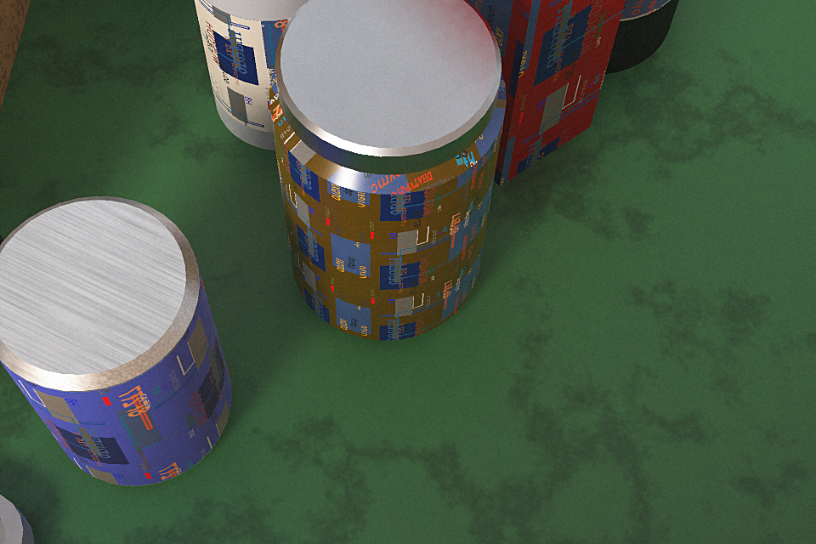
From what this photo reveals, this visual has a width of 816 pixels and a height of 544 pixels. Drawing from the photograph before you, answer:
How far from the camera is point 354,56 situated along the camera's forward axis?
1.305ft

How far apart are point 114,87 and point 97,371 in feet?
0.74

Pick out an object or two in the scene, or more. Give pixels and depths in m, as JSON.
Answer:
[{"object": "can", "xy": [114, 338], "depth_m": 0.386}]

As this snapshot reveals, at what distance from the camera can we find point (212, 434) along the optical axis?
47.0cm

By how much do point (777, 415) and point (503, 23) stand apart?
20.1 cm

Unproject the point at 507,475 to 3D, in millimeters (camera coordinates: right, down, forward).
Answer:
(41, 83, 482)

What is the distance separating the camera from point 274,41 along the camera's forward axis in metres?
0.48

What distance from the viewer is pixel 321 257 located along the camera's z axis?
453mm

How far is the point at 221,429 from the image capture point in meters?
0.48

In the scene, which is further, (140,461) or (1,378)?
(1,378)

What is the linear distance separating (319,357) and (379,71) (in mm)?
153

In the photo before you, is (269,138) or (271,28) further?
(269,138)

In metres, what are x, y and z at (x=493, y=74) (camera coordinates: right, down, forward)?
(0.029, -0.067, 0.396)

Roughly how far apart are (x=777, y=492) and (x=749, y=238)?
0.392 feet

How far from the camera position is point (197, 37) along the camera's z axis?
582mm

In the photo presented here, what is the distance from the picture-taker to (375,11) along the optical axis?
0.41 m

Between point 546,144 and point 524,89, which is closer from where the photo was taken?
point 524,89

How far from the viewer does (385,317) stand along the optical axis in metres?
0.48
